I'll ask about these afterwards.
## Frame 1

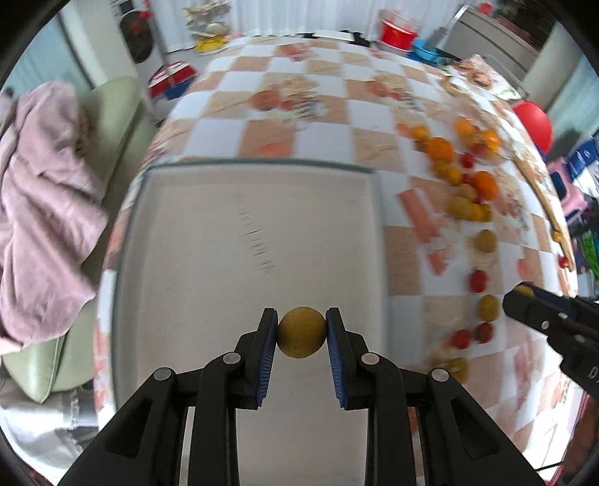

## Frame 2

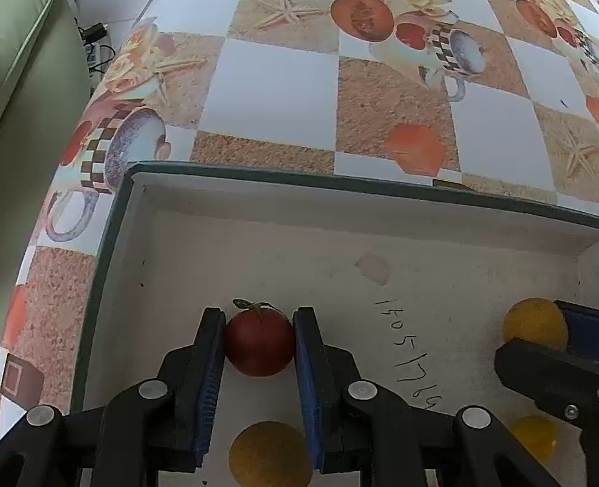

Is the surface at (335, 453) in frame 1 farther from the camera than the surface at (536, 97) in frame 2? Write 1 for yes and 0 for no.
0
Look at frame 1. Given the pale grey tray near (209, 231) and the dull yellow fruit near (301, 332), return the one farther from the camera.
the pale grey tray
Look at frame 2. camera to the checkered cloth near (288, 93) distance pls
approx. 17.2 cm
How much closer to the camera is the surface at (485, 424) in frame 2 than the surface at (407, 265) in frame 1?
12.8 cm
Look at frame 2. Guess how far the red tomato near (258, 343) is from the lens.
approx. 11.0 cm
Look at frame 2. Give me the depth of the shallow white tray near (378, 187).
approx. 11.9 cm
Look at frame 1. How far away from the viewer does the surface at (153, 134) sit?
approx. 60.0 cm
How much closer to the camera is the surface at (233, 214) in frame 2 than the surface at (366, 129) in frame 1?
10.5 cm
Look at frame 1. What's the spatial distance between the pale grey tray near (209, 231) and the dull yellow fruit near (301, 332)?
approx. 12.8 cm
